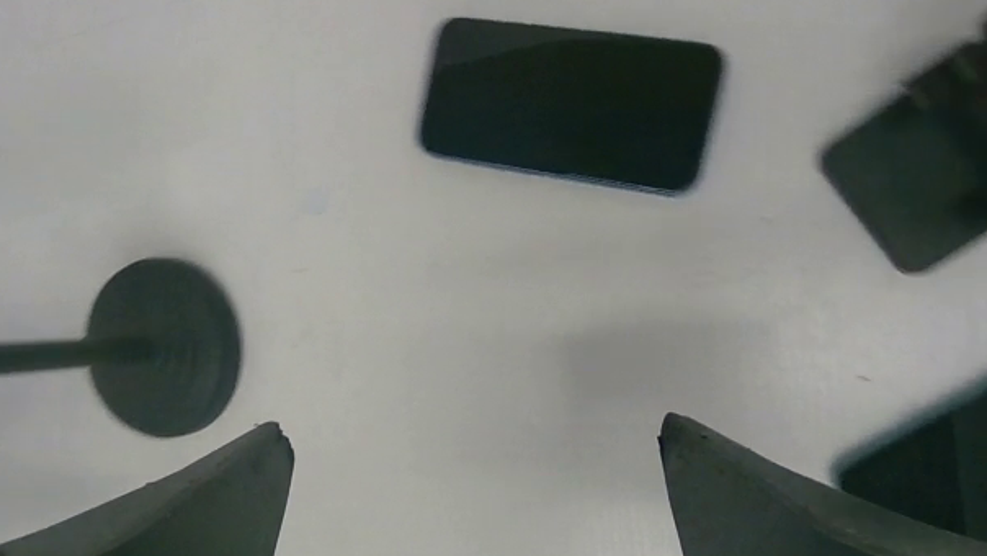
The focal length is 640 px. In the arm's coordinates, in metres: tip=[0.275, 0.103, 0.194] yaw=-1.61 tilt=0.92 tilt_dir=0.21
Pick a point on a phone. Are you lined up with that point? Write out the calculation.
Phone: pixel (593, 107)
Going straight down, the gripper lands at: (593, 387)
Error right in the picture: about 0.002 m
Error up in the picture: about 0.138 m
Picture right, in the arm's axes = (cos(yaw), sin(yaw)) = (cos(-1.61), sin(-1.61)) = (-0.039, -0.999)
Picture up, in the arm's axes = (-sin(yaw), cos(yaw)) = (0.999, -0.039)
Move = error right * picture right + error up * picture up = 0.002 * (-0.039, -0.999) + 0.138 * (0.999, -0.039) = (0.138, -0.007) m
Target = tip + move = (0.275, 0.103) + (0.138, -0.007) = (0.413, 0.096) m
Length of the move = sqrt(0.138^2 + (-0.007)^2) = 0.138 m
Lined up (within 0.02 m)? 0.138 >= 0.02, so no
